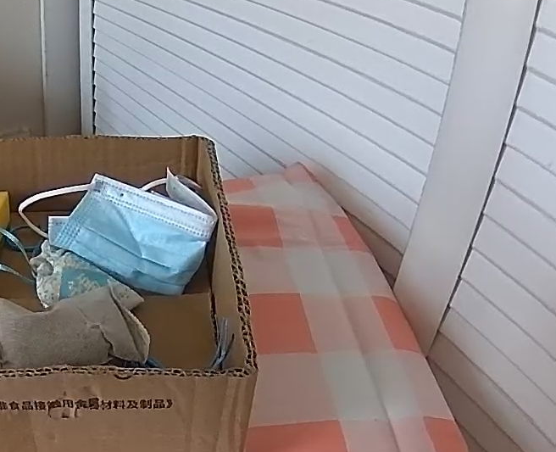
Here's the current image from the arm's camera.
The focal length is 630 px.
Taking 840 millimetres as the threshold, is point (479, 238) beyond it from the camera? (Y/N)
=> N.
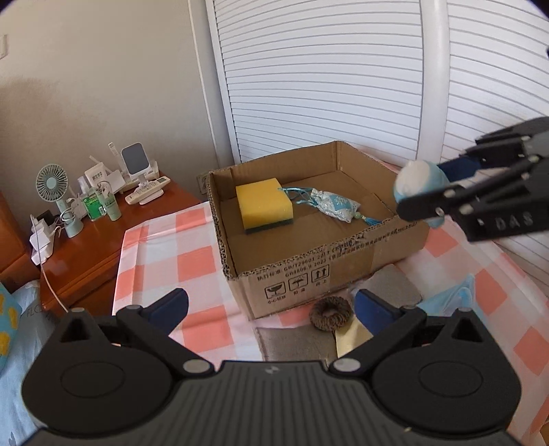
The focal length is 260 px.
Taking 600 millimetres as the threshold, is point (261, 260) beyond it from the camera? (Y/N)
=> N.
